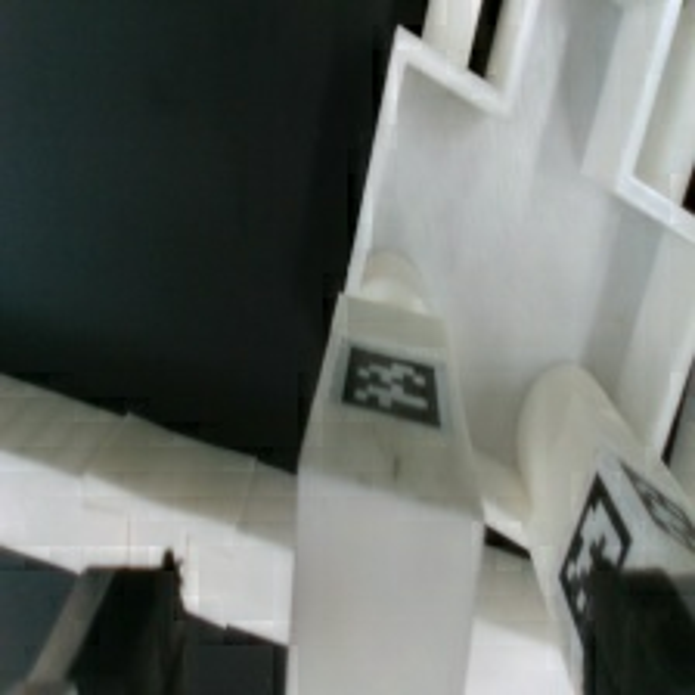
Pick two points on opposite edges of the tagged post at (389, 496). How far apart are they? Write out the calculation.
Actual span: about 2.8 cm
Opposite edges: (297, 491), (480, 502)
Span in the image = sqrt((480 - 297)^2 + (502 - 491)^2) = 183 px
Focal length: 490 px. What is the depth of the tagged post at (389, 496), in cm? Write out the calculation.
Depth = focal length * actual span / span in the image = 490 * 2.8 / 183 = 7.5 cm
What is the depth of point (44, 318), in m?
0.18
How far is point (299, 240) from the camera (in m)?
0.17
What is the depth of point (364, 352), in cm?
10.8
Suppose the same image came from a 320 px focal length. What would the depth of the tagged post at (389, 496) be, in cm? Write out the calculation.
Depth = focal length * actual span / span in the image = 320 * 2.8 / 183 = 4.9 cm
